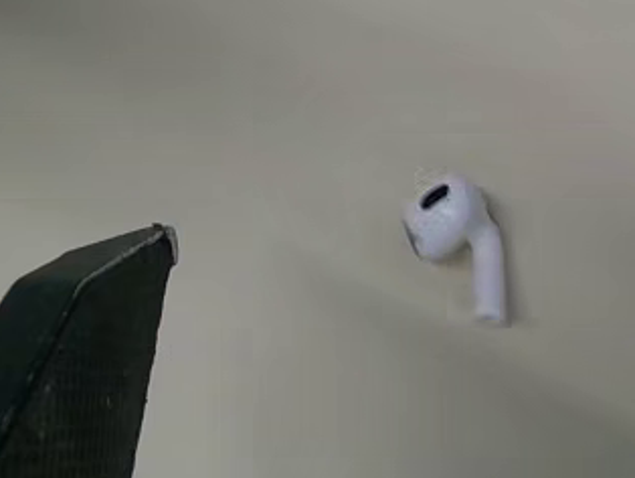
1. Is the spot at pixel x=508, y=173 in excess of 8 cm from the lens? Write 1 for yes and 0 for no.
1
